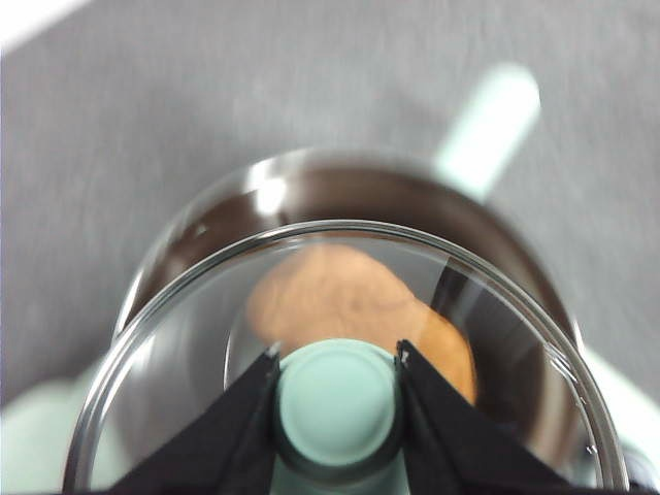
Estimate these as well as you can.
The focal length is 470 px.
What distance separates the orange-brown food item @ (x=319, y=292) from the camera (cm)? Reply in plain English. Seen from the camera, the orange-brown food item @ (x=319, y=292) lies at a depth of 16.8cm.
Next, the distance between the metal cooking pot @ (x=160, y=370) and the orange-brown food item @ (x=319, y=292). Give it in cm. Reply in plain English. The estimated distance from the orange-brown food item @ (x=319, y=292) to the metal cooking pot @ (x=160, y=370) is 5.9cm.
